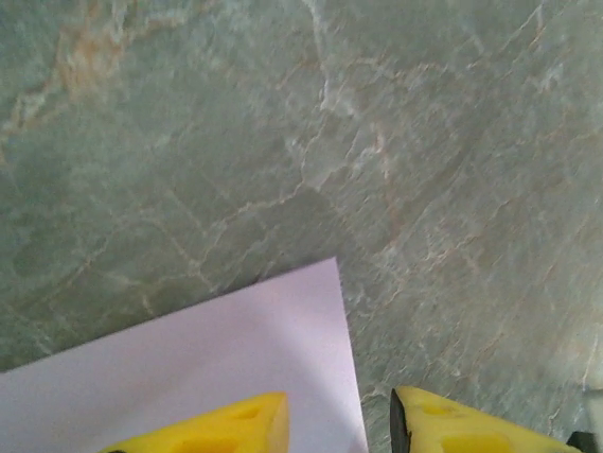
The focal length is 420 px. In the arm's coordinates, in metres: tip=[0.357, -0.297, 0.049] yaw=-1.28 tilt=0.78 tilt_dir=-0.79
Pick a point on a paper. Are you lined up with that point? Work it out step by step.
Paper: pixel (273, 334)
Spot straight below the gripper: (261, 367)
Gap right in the picture ≈ 0.005 m
Gap up in the picture ≈ 0.009 m
Picture right, in the arm's axes = (cos(yaw), sin(yaw)) = (cos(-1.28), sin(-1.28)) = (0.287, -0.958)
Picture up, in the arm's axes = (-sin(yaw), cos(yaw)) = (0.958, 0.287)
Move = gap right × picture right + gap up × picture up = 0.005 × (0.287, -0.958) + 0.009 × (0.958, 0.287) = (0.010, -0.002) m
Goal = tip + move = (0.357, -0.297) + (0.010, -0.002) = (0.367, -0.299) m
Distance to move = √(0.010² + (-0.002)²) = 0.010 m
Lined up (within 0.02 m)? 0.010 < 0.02, so yes
